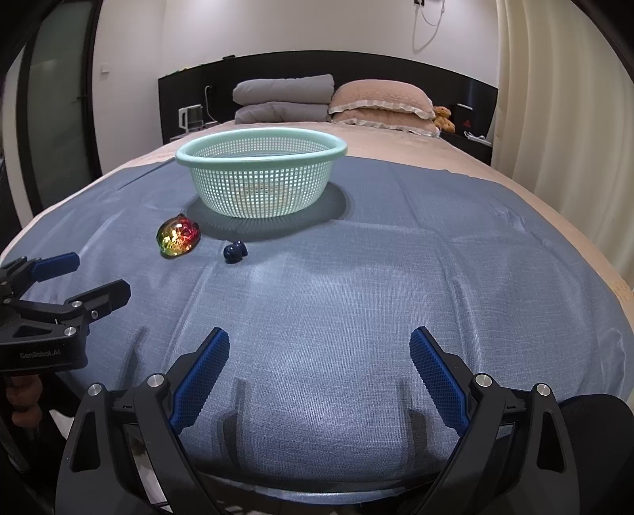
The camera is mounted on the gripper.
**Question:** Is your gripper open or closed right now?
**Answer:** My gripper is open, with its two blue-padded jaws apart.

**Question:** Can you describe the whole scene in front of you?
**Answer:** I'm looking across a bed with a blue-grey cover spread over it and pillows or folded bedding at the dark headboard. A mint-green perforated basket sits on the cover, with a shiny red-and-gold object and a small dark blue object in front of it. A pale curtain hangs on the right, and part of another gripper shows on the left.

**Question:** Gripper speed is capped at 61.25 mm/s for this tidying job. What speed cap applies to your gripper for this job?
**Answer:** My gripper speed is capped at 61.25 mm/s.

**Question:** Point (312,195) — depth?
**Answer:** 9.5 inches

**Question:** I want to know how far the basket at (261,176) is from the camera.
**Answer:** 7.5 inches

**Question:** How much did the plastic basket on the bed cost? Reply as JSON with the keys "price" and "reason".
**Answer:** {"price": null, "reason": "I can't tell the price of the basket from a photo."}

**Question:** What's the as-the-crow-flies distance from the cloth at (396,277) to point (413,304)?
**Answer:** 1.1 inches

